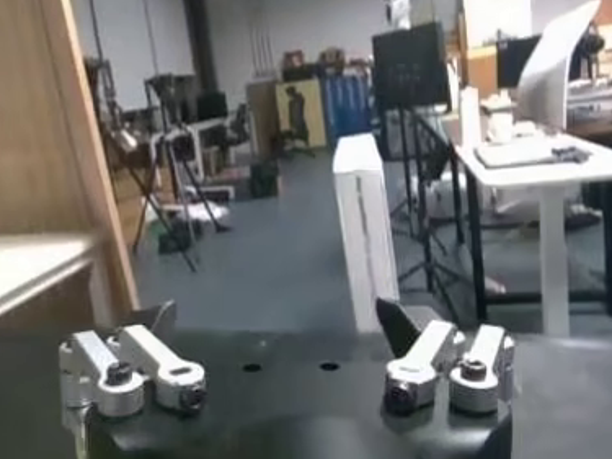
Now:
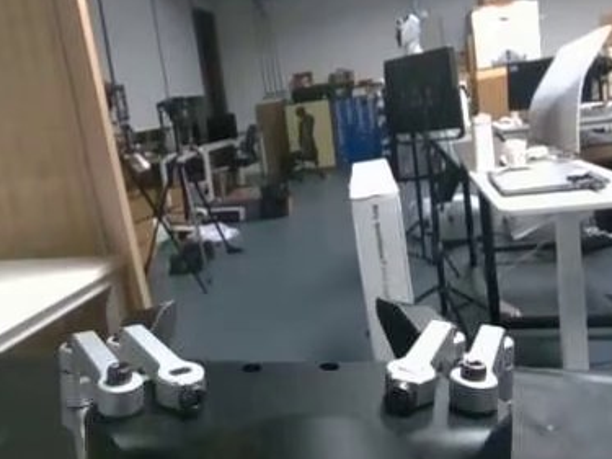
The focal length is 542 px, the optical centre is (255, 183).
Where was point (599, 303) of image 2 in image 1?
[582, 278]
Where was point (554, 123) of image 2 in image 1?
[541, 99]
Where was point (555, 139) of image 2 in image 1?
[542, 115]
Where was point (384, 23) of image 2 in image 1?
[375, 1]
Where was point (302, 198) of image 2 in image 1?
[292, 177]
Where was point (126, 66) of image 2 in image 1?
[114, 43]
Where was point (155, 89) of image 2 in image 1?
[145, 67]
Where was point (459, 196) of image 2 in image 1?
[447, 175]
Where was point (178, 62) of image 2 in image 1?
[168, 40]
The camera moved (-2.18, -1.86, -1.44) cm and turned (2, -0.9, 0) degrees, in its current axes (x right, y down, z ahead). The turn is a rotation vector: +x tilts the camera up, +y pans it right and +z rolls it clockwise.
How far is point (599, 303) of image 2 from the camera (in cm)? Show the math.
In image 1: (582, 278)
Lens distortion: small
Corrected for the turn = (582, 278) rotated by (-2, 0.9, 0) degrees = (596, 299)
Shift in y = 299 - 303 = -4 px, too small to triangulate
Estimated depth ≈ 242.9 cm
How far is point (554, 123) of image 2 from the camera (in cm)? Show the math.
In image 1: (541, 99)
Lens distortion: small
Corrected for the turn = (541, 99) rotated by (-2, 0.9, 0) degrees = (551, 118)
Shift in y = 118 - 123 = -5 px, too small to triangulate
Estimated depth ≈ 227.7 cm
